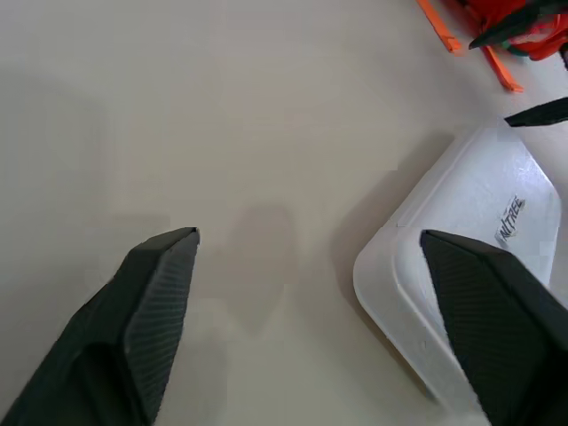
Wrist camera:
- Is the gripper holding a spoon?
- No, there is no spoon in the gripper.
- Estimate depth: the box at (470, 200). In cm, please. Round it. Answer in JSON.
- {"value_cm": 18}
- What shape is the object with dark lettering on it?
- Boxy with rounded corners
- Please tell me the depth of pixel (280, 317) as seen from the camera. In cm, please. Round it. Answer in JSON.
- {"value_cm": 14}
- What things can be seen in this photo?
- A white case, dark gripper fingers, red and orange items, a pale surface
